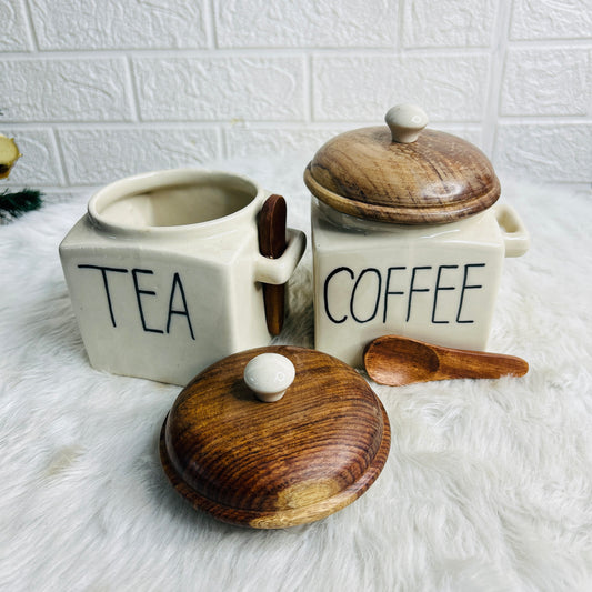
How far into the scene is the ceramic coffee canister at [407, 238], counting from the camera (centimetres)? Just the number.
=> 50.9
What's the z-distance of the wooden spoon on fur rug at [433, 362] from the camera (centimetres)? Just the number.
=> 53.9
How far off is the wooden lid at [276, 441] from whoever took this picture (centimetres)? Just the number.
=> 44.4
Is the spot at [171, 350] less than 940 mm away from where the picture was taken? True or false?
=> true
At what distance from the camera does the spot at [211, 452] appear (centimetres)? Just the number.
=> 44.4
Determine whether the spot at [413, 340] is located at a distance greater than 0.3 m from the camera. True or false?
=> true
